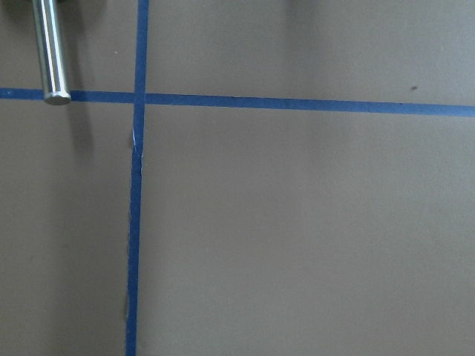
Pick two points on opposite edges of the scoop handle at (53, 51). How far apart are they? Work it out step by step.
Physical span: about 1.7 cm
Edge pixels: (39, 53), (62, 50)
Span in pixels = sqrt((62 - 39)^2 + (53 - 50)^2) = 23 px
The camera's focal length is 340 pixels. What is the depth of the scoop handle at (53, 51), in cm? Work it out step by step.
Distance = focal length * physical span / span in pixels = 340 * 1.7 / 23 = 25.1 cm
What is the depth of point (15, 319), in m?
0.314
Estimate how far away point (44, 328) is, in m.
0.315
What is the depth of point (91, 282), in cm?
31.7
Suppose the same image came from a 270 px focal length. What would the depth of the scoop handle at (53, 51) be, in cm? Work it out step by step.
Distance = focal length * physical span / span in pixels = 270 * 1.7 / 23 = 20.0 cm
